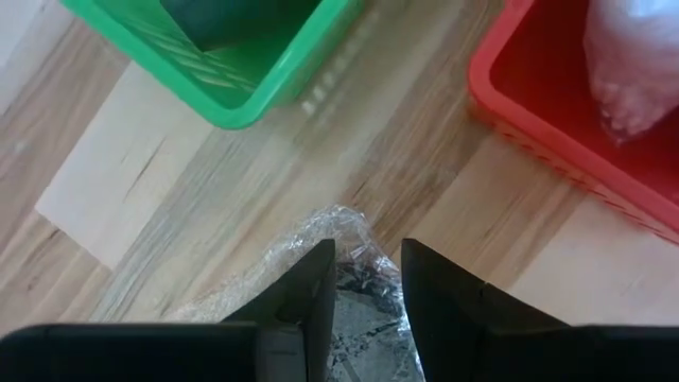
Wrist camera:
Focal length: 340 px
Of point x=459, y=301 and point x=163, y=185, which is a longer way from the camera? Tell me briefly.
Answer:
Of the two, point x=459, y=301 and point x=163, y=185, the farther is point x=163, y=185.
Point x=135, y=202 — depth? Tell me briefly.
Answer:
The distance between the lens and point x=135, y=202 is 0.142 meters.
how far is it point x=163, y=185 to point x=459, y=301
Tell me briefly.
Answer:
The segment joining point x=163, y=185 and point x=459, y=301 has a length of 0.124 meters.
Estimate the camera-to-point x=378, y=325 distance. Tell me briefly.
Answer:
In camera coordinates, point x=378, y=325 has a depth of 0.132 meters.
